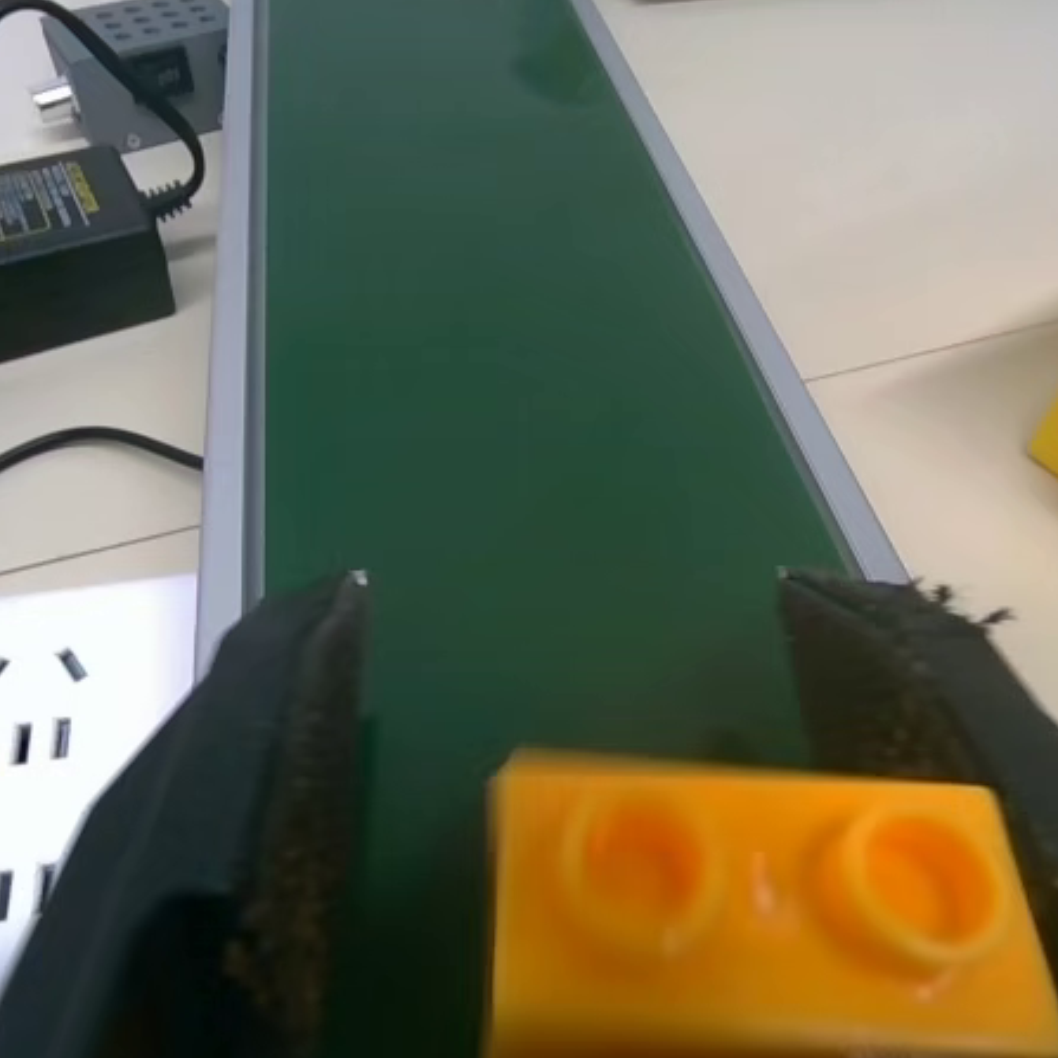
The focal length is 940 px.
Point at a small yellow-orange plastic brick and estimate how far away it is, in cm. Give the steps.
Position in the image: (768, 907)
Endpoints: (493, 915), (1030, 915)
Size in pixels = 1030 - 493 = 537 px
True size ≈ 3.6 cm
Depth = focal length × true size / size in pixels = 940 × 3.6 / 537 = 6.3 cm
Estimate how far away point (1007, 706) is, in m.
0.074
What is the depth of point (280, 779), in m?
0.067
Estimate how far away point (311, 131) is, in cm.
20.3
